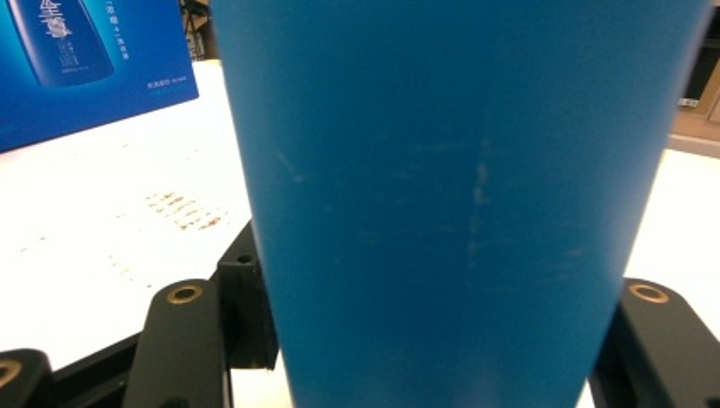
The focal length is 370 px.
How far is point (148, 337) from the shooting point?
0.206 ft

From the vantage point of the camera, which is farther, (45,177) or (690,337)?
(45,177)

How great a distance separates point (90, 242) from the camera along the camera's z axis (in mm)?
225

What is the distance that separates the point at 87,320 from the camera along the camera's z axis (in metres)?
0.175

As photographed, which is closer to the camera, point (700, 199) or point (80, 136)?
point (700, 199)

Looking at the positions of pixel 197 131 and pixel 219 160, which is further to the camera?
pixel 197 131

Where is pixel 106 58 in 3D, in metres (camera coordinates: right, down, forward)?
(-0.262, -0.152, 0.380)

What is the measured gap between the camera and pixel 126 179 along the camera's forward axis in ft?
0.959

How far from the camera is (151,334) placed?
0.064 metres

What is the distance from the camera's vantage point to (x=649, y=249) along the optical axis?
207 mm

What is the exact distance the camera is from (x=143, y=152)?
0.336m

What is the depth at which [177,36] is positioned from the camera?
0.428 meters

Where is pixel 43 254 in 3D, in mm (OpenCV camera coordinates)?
(-187, 29, 217)

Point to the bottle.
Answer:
(450, 189)

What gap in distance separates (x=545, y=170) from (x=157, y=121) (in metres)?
0.449

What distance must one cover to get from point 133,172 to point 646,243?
0.368 meters

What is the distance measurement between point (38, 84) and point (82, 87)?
3.4 centimetres

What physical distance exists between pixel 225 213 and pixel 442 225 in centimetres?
23.0
